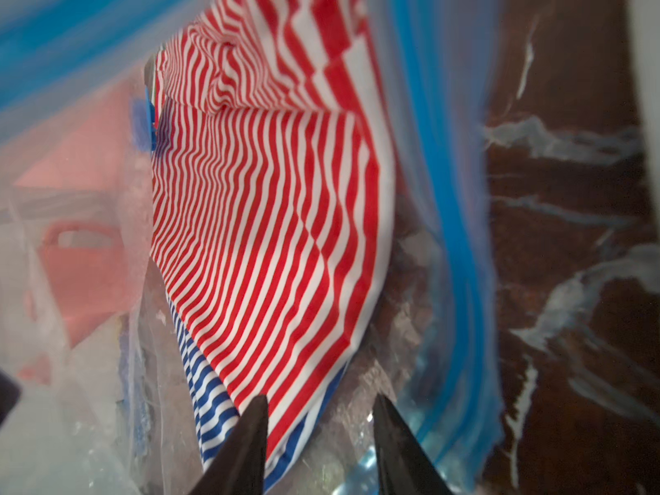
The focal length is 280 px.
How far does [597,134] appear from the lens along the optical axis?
0.232 ft

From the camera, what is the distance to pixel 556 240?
7.6 cm

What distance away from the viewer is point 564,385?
2.93 inches

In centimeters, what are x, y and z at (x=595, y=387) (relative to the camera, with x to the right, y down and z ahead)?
(6.4, 3.2, 7.0)

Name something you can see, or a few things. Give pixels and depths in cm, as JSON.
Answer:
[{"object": "blue-striped garment", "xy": [208, 394], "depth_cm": 17.0}, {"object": "red-and-white striped garment", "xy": [272, 236], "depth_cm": 14.6}]

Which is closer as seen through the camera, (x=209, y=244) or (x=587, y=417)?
(x=587, y=417)

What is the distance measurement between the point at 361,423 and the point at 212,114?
188 mm

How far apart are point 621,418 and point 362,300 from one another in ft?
0.24

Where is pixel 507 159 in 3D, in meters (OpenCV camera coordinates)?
(0.051, -0.024, 0.083)

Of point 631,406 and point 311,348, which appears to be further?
point 311,348

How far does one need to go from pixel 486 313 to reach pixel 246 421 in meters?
0.08

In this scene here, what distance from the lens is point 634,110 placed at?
0.07 meters

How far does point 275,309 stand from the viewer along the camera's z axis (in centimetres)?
14.8

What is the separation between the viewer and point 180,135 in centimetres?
22.5

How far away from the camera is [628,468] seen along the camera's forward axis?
67 mm

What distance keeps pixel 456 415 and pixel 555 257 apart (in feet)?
0.18

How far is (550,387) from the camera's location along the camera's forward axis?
76 mm

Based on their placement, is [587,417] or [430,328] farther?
[430,328]
